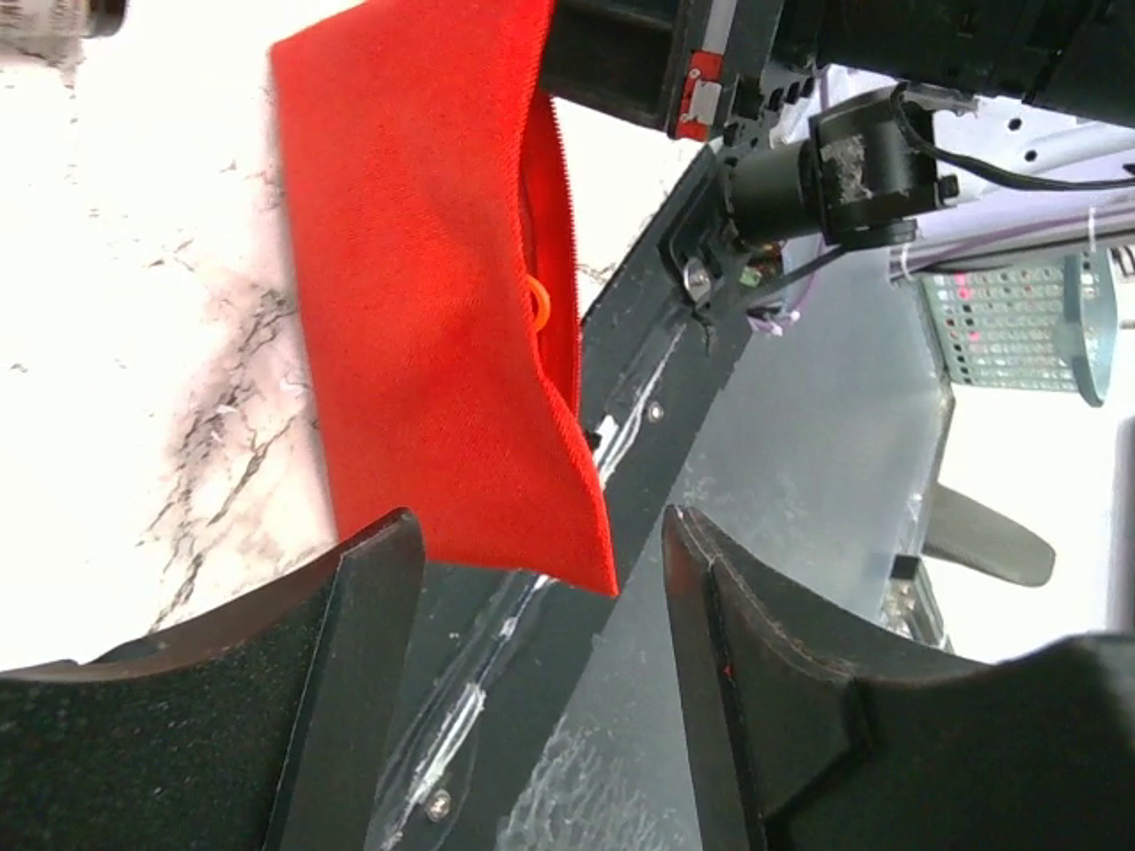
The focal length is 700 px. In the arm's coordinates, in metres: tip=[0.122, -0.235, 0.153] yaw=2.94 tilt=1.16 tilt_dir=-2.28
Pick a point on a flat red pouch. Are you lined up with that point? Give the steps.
Flat red pouch: pixel (426, 302)
Spot straight below the gripper: (249, 502)
Error right in the image: about 0.018 m
Error up in the image: about 0.062 m
Image right, in the arm's axes = (cos(yaw), sin(yaw)) = (cos(2.94), sin(2.94)) = (-0.980, 0.200)
Image up, in the arm's axes = (-sin(yaw), cos(yaw)) = (-0.200, -0.980)
Move = error right * image right + error up * image up = 0.018 * (-0.980, 0.200) + 0.062 * (-0.200, -0.980) = (-0.030, -0.057) m
Goal = tip + move = (0.122, -0.235) + (-0.030, -0.057) = (0.092, -0.292) m
Distance to move = sqrt((-0.030)^2 + (-0.057)^2) = 0.064 m
Lined up (within 0.02 m)? 0.064 >= 0.02, so no
